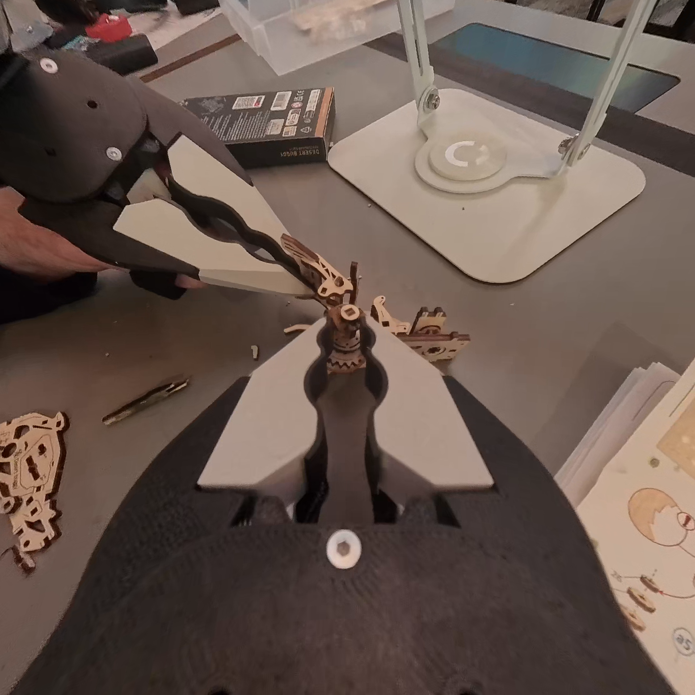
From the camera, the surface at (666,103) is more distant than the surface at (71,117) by 0.127 metres.
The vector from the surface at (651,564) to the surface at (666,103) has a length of 0.373 metres.
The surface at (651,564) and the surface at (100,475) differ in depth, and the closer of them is the surface at (651,564).
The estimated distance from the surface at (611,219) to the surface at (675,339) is 0.098 metres.
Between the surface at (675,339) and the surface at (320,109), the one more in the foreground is the surface at (675,339).
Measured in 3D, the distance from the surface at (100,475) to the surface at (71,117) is 0.188 metres.
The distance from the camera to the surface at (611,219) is 0.211 metres.
